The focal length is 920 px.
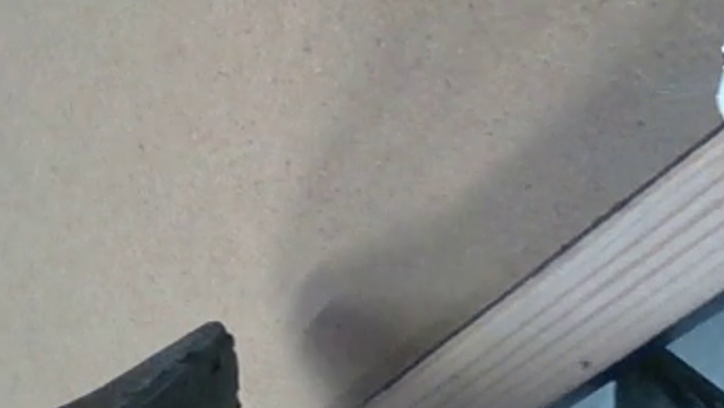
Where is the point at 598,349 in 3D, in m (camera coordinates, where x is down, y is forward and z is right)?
(0.019, 0.114, 0.031)

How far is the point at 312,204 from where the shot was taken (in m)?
0.165

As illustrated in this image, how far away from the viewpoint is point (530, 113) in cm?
13.5

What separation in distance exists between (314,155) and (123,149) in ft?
0.187

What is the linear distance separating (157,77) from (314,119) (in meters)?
0.046

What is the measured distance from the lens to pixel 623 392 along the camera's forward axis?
0.445ft

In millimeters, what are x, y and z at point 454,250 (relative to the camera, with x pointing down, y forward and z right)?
(7, 144, 15)

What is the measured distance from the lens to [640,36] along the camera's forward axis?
122 mm

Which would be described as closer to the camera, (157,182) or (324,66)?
(324,66)

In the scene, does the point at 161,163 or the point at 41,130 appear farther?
the point at 41,130

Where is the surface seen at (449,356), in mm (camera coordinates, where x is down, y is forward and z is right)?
(22, 130, 13)

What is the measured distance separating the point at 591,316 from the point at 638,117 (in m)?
0.029

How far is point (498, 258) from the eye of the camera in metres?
0.138

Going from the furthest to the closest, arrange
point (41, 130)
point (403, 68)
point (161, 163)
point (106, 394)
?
point (41, 130), point (161, 163), point (403, 68), point (106, 394)

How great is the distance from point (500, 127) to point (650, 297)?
0.040 m

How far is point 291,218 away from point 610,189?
64mm

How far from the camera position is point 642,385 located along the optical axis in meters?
0.122

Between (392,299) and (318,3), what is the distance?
53mm

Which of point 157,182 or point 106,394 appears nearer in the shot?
point 106,394

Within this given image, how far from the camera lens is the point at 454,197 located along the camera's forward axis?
0.145 metres

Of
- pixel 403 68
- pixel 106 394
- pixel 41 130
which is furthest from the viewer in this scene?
pixel 41 130

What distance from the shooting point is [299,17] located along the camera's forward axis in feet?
0.538

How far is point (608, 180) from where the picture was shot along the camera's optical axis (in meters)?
0.125
